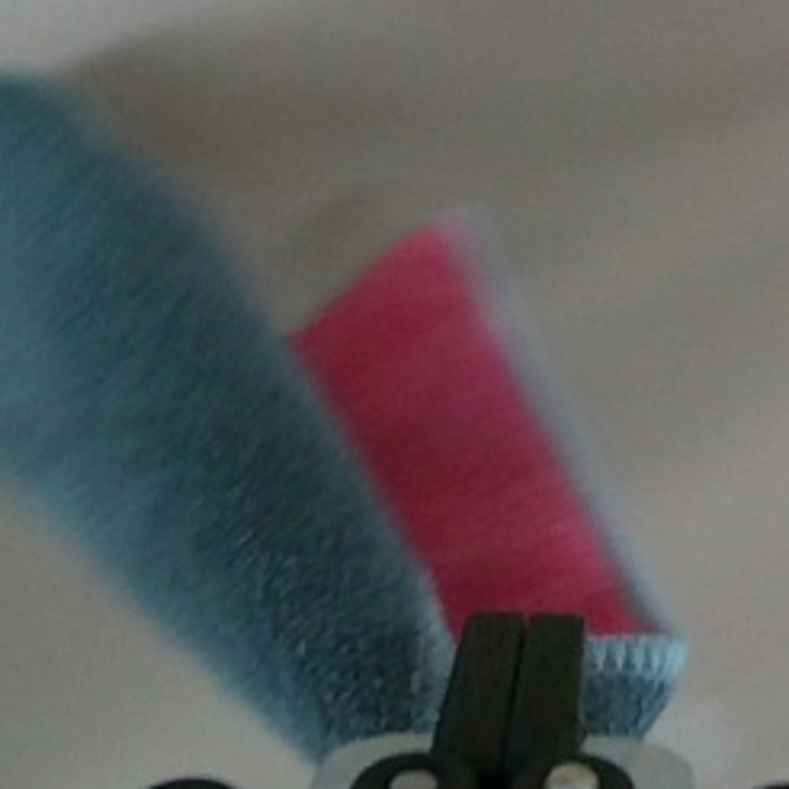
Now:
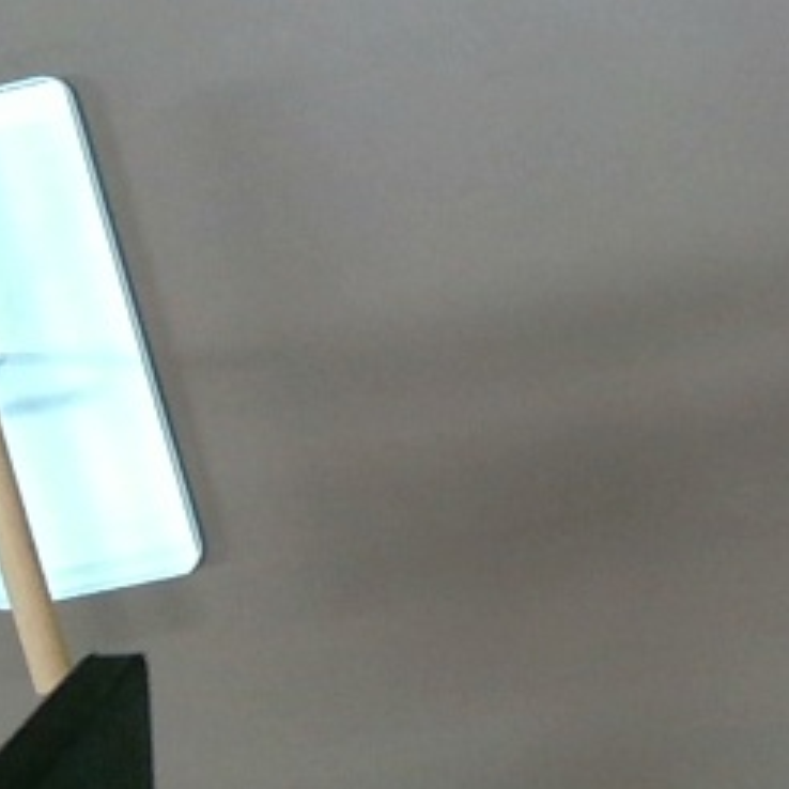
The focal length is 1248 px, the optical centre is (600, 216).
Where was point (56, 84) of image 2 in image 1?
out of view
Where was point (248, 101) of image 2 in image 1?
out of view
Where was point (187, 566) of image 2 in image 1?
out of view
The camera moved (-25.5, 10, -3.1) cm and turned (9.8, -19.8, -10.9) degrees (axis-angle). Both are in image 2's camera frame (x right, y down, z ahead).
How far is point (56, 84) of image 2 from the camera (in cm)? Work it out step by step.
Same point in image 1: out of view, so can't triangulate
Estimated depth ≈ 55.2 cm
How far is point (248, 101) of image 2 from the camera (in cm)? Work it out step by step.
Same point in image 1: out of view, so can't triangulate
Estimated depth ≈ 55.7 cm
